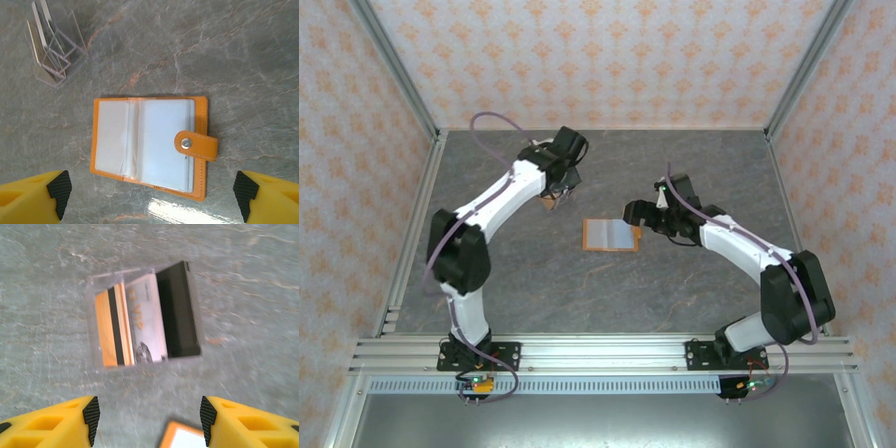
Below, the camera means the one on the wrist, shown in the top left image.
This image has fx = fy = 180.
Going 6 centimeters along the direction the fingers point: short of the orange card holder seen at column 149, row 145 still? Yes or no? Yes
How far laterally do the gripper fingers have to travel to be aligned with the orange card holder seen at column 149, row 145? Left: 0.2 centimeters
